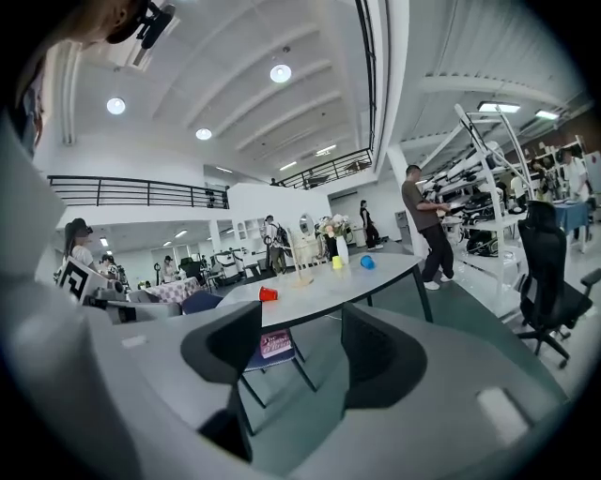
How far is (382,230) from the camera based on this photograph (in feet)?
17.36

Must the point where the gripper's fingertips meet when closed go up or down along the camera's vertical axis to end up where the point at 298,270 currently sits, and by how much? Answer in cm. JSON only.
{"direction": "down", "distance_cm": 17.2}

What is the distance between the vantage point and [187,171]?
4.18 meters

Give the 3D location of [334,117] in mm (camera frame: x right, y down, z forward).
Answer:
(1582, -5445, 5468)

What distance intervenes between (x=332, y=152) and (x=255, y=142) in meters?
4.68

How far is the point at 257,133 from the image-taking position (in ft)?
18.72

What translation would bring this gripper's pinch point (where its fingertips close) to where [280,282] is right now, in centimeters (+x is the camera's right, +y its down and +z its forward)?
(-13.5, 28.5, 82.2)

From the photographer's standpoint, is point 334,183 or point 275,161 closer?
point 334,183

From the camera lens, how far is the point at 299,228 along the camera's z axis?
3.69 meters

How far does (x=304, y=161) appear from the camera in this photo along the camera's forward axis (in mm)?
8449

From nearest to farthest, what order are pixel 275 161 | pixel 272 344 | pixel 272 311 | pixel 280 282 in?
pixel 272 311, pixel 272 344, pixel 280 282, pixel 275 161

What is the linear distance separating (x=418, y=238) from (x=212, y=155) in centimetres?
776.3

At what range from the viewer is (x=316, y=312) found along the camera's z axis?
46.8 centimetres

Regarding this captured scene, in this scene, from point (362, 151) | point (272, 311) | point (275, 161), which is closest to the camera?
point (272, 311)

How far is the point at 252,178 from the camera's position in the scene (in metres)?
7.70

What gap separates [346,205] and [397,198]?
2155mm

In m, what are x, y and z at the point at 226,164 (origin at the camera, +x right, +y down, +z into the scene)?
(-3.563, -3.304, 5.949)

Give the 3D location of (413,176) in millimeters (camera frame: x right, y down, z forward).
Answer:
(1365, -687, 1383)

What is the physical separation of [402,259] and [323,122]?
292.62 inches

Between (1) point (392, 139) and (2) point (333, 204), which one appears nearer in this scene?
(1) point (392, 139)

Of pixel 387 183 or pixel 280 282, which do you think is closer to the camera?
pixel 280 282

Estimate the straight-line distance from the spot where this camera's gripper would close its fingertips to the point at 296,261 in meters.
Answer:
0.74

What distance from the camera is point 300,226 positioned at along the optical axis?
12.137 feet

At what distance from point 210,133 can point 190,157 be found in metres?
1.50

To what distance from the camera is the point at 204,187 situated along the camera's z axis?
4.85 m

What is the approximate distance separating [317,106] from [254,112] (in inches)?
104.63

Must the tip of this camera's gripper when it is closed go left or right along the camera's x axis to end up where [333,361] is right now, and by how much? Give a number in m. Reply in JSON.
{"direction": "right", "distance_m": 0.264}
